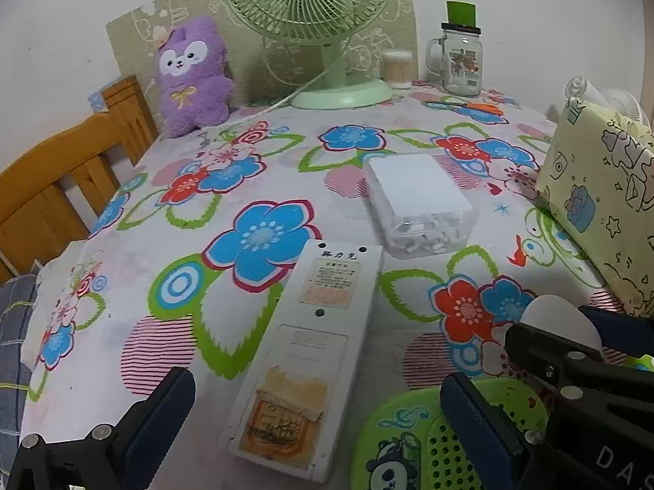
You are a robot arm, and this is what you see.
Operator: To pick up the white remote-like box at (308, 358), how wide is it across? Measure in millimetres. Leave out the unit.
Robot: 42
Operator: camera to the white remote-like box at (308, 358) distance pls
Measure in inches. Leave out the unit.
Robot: 4.7
